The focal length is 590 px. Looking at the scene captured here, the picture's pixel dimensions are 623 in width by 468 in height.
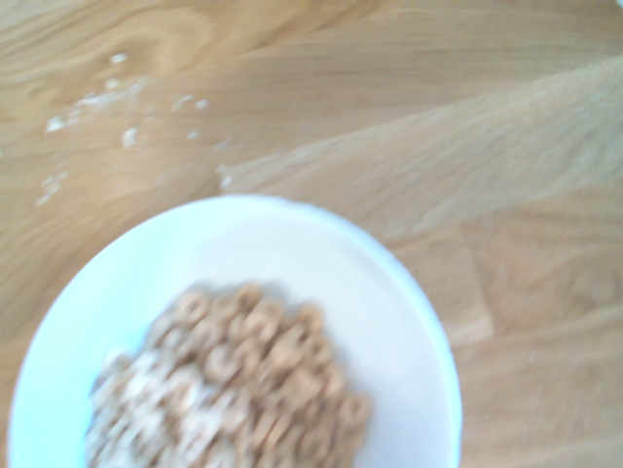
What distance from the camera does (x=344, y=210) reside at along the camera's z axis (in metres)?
0.257

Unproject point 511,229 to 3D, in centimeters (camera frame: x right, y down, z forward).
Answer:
(8.3, 0.0, 24.8)

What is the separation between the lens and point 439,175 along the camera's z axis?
25.5 cm

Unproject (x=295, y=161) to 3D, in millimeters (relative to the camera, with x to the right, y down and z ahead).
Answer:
(-8, -30, 263)

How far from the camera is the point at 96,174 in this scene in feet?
0.896

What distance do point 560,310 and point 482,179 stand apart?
0.203ft

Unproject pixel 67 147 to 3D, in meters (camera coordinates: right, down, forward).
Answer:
(-0.114, -0.038, 0.277)

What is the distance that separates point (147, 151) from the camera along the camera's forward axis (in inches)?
10.71

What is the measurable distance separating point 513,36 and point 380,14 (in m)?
0.060

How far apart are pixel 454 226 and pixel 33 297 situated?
0.619ft

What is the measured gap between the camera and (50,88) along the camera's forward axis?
283 mm

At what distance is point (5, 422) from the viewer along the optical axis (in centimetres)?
25.9

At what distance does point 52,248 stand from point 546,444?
0.741ft

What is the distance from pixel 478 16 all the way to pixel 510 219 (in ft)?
0.304

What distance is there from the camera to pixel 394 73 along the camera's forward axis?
0.870ft

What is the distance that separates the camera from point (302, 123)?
0.266m

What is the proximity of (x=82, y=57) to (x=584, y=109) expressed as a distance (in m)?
0.229

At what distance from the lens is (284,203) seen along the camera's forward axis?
0.261 meters
